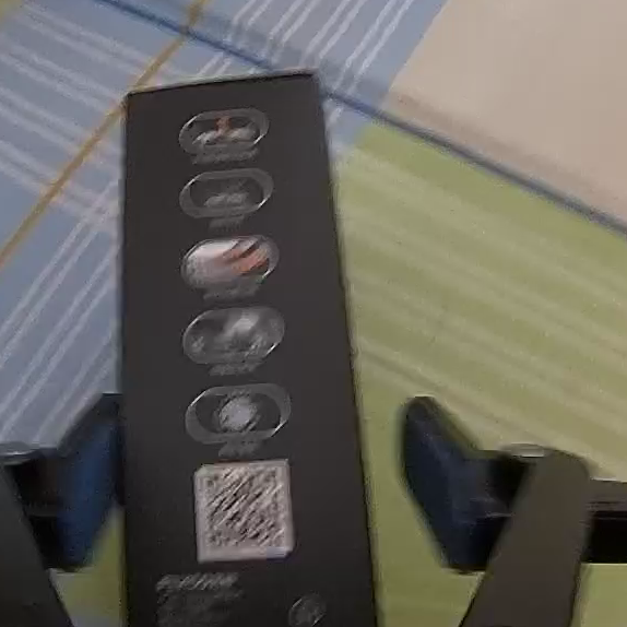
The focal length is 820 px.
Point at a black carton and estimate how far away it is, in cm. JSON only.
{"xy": [245, 520], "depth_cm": 10.8}
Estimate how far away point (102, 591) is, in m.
0.18
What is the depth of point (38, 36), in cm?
28.8
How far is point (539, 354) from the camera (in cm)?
22.1
